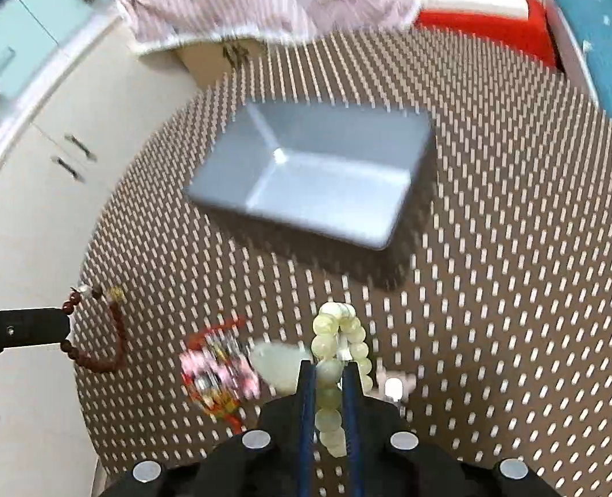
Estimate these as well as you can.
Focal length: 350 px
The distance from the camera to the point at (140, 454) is 22.1cm.
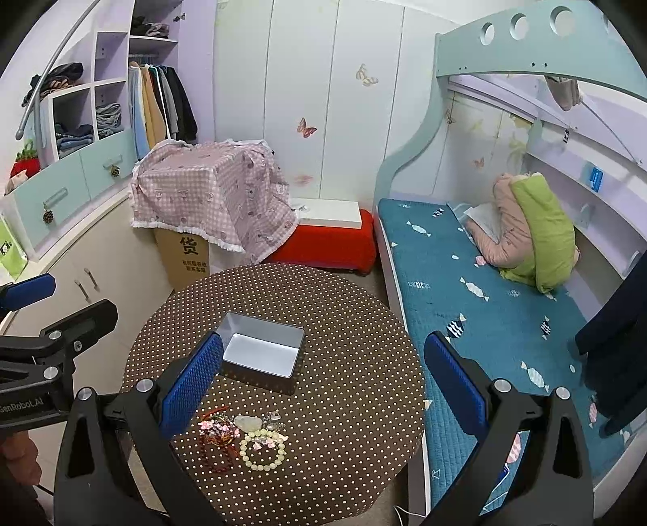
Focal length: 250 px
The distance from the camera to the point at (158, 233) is 103.7cm.
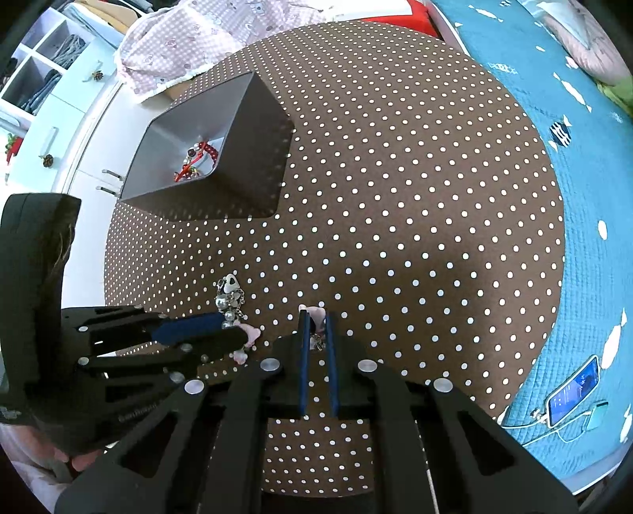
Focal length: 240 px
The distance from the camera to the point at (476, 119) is 13.0cm.
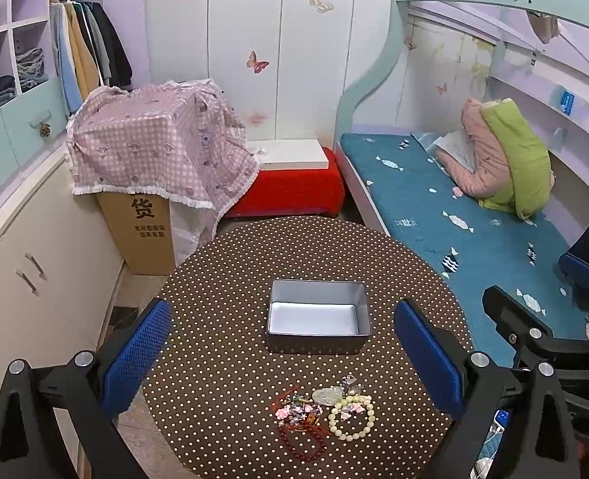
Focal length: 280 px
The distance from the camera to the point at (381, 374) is 35.5cm.
